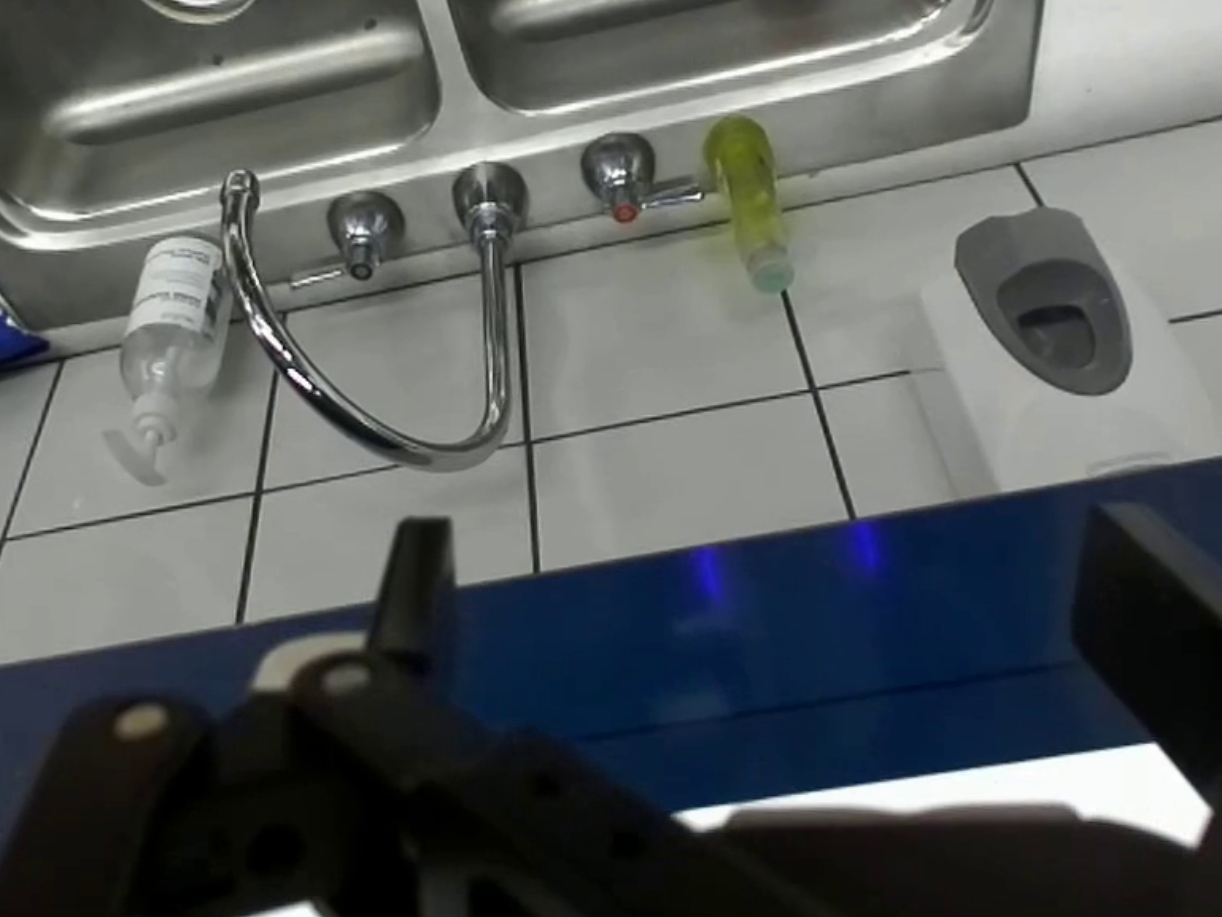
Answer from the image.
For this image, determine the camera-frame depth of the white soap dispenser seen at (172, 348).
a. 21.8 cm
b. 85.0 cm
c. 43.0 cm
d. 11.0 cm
b
